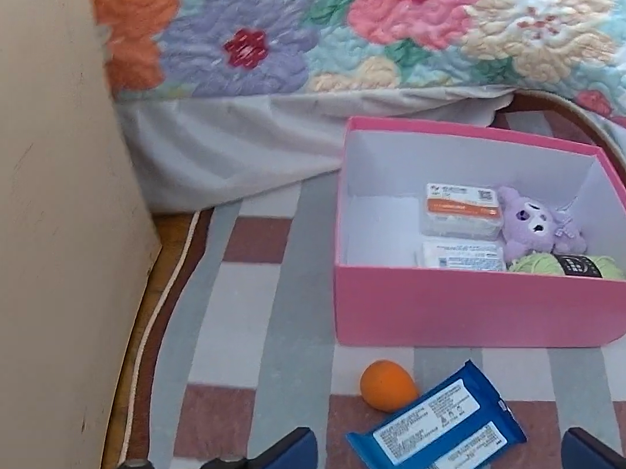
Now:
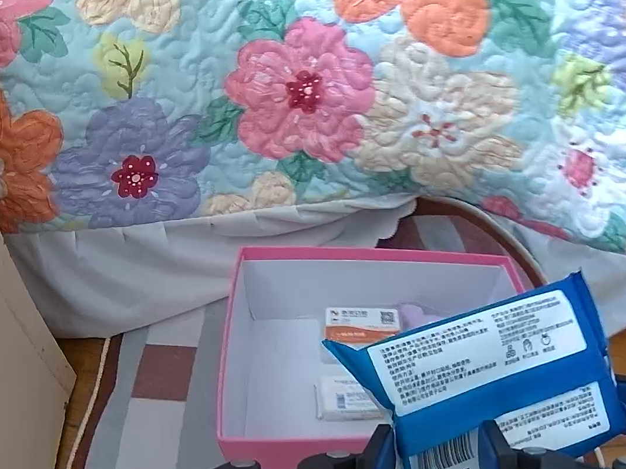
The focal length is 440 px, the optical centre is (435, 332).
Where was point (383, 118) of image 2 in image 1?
[491, 8]
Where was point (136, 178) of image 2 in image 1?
[246, 51]
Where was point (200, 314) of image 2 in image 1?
[296, 189]
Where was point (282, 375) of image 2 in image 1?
[381, 243]
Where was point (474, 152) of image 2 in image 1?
[574, 45]
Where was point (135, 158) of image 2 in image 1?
[247, 32]
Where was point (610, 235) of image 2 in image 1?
out of view
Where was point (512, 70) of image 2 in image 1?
out of view
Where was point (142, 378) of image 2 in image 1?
[234, 245]
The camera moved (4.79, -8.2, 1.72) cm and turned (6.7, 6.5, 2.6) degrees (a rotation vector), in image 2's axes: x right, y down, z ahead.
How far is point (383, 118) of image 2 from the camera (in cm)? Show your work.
In image 1: (491, 8)
Lens distortion: too large to triangulate
Depth by eye ~ 36.5 cm
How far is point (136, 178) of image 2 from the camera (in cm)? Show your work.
In image 1: (246, 51)
Lens distortion: too large to triangulate
Depth by eye ~ 32.8 cm
